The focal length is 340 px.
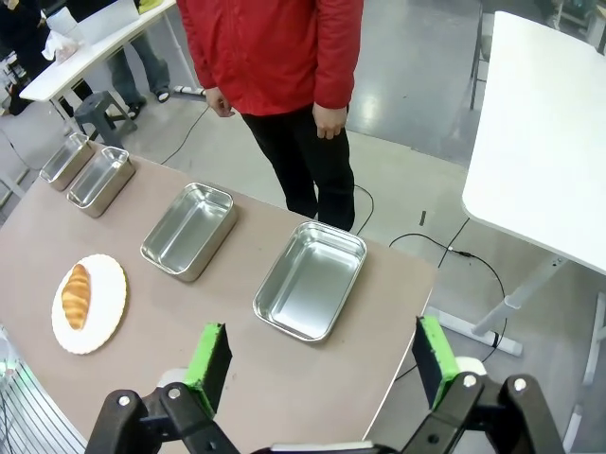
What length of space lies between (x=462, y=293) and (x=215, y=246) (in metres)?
1.190

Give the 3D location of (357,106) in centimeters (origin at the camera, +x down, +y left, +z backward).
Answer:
(-85.1, -35.8, -215.9)

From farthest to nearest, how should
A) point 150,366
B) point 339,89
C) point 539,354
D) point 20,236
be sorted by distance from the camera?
point 539,354, point 20,236, point 339,89, point 150,366

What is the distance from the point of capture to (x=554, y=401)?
1045 millimetres

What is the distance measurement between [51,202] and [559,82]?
5.260 ft

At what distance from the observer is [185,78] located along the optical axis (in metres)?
2.702

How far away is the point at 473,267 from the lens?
4.753ft

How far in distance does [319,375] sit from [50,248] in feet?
2.455

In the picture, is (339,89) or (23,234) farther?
(23,234)

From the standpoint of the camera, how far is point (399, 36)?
258.8cm

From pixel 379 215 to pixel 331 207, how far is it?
0.407 metres

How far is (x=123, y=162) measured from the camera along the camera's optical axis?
2.461 feet

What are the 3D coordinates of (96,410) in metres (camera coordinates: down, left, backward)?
(0.334, 0.391, -0.498)

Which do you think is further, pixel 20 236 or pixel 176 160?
pixel 176 160

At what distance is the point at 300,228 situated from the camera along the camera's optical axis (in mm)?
574

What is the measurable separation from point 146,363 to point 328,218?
103.9cm

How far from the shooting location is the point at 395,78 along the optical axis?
226.6 cm

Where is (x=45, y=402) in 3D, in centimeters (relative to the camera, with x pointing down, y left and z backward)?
(43.7, 66.8, -62.5)

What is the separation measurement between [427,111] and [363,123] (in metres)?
0.448

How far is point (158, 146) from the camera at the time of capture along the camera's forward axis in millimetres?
2289

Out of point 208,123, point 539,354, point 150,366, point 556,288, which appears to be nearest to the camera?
point 150,366

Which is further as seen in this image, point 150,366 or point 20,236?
point 20,236

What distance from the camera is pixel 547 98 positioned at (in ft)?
2.472
